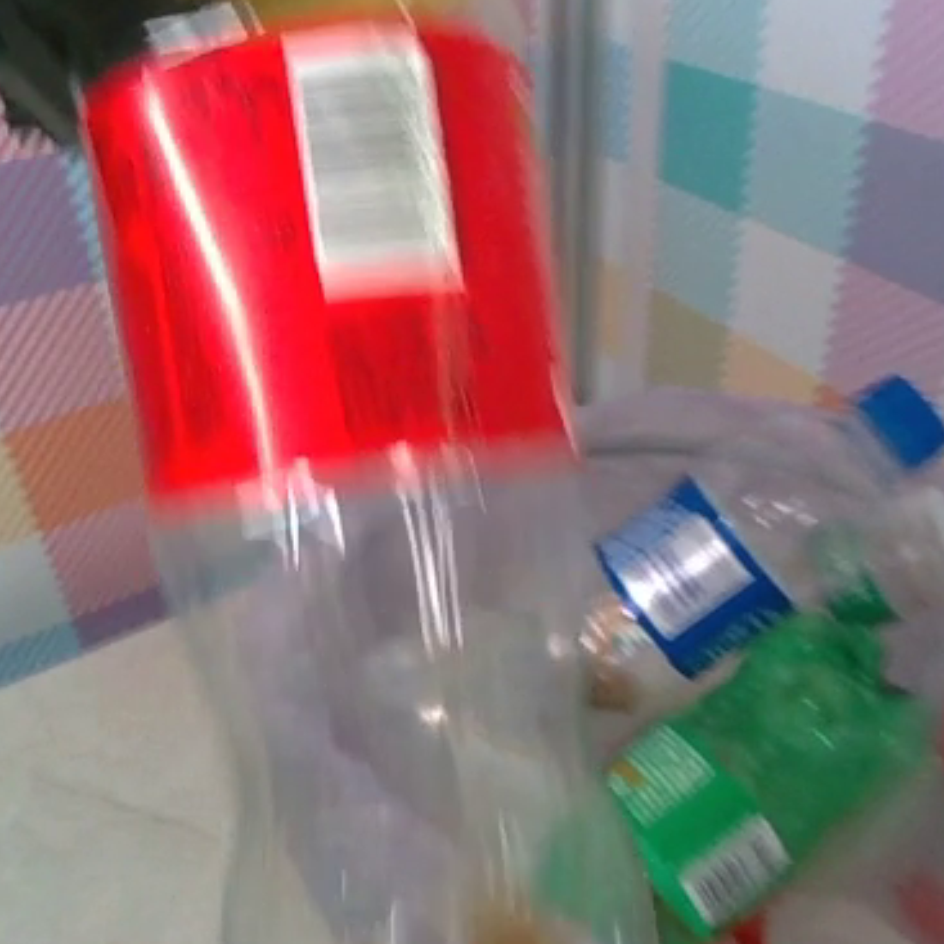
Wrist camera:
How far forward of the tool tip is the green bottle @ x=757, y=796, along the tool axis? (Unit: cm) I'd say 15.2 cm.
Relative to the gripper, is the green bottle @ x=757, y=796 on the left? no
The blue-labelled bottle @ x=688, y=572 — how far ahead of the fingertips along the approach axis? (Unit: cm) 20.4 cm more.
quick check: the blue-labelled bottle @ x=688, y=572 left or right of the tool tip Confirmed: right.
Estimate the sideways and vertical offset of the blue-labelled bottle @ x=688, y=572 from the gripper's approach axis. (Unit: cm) Shift 7.1 cm to the right and 10.4 cm down.
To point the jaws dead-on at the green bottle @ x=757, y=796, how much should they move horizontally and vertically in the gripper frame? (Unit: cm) The sideways and vertical offset from the gripper's axis to the green bottle @ x=757, y=796 is 8.6 cm to the right and 14.8 cm down.
